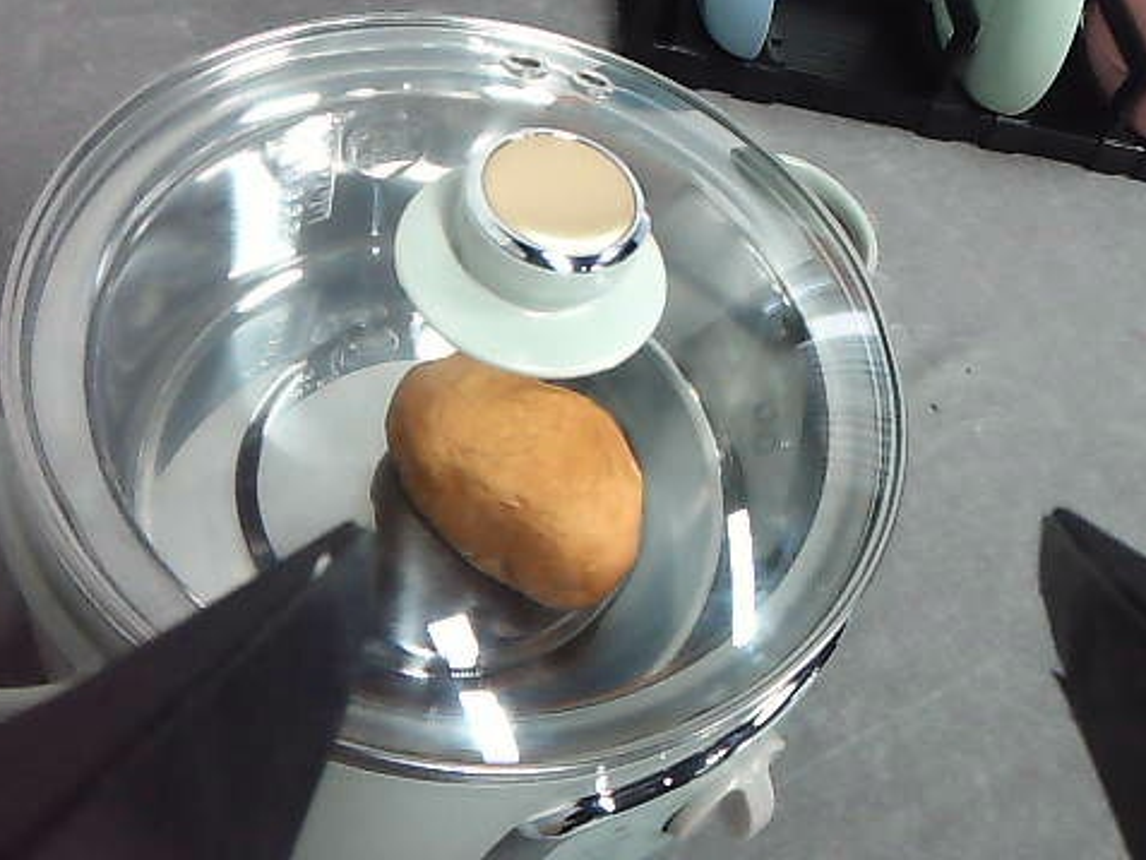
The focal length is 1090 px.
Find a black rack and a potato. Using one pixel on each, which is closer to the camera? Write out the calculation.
Black rack: pixel (854, 49), depth: about 68.9 cm
Potato: pixel (517, 469), depth: about 32.7 cm
Depths: 32.7 < 68.9
Answer: potato
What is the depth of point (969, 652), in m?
0.462
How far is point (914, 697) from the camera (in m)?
0.440
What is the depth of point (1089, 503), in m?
0.536
